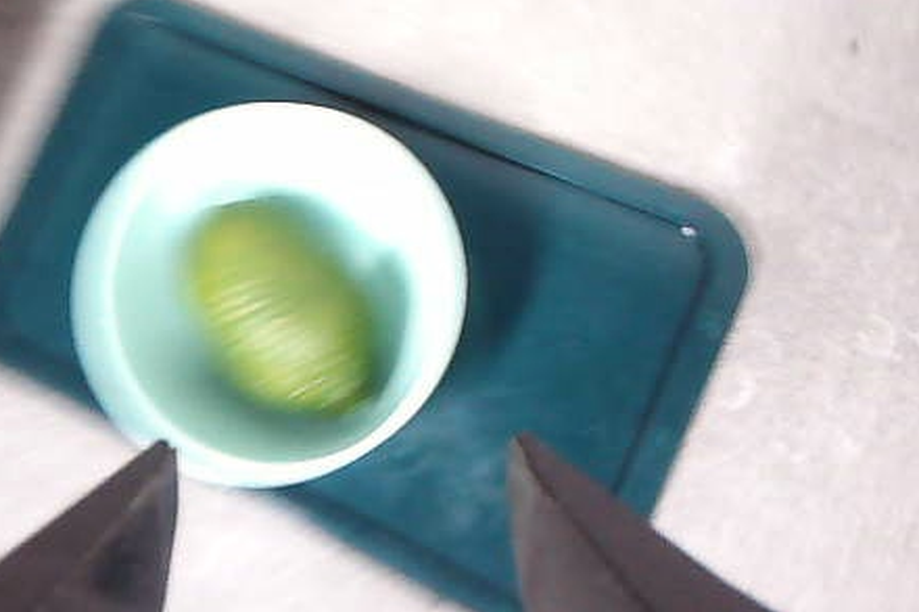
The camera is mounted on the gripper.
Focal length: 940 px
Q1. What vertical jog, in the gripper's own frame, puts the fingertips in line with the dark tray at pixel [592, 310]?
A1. The gripper should go 6.9 cm down.

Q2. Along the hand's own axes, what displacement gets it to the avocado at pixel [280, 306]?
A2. Move 1.9 cm left, 5.4 cm down and 16.7 cm forward.

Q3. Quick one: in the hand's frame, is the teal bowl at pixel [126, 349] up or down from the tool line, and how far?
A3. Shift 7.2 cm down.

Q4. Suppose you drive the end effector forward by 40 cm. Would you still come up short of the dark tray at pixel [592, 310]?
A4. No

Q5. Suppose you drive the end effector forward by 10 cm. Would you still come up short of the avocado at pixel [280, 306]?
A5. Yes

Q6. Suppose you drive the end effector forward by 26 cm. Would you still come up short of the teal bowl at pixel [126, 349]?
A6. No

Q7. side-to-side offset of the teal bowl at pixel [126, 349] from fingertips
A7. I'd say 7.0 cm left.

